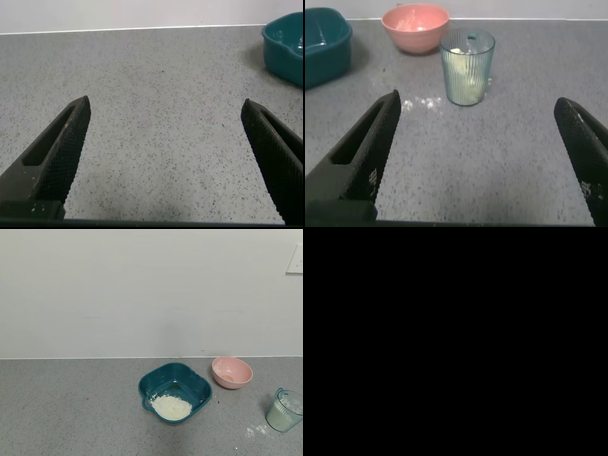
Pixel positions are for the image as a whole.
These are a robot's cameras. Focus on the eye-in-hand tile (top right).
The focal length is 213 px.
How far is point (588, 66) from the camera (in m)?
0.461
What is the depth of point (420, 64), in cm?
46.9
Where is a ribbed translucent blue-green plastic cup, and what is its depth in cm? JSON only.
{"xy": [466, 66], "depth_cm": 31.3}
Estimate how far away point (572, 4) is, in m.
0.600
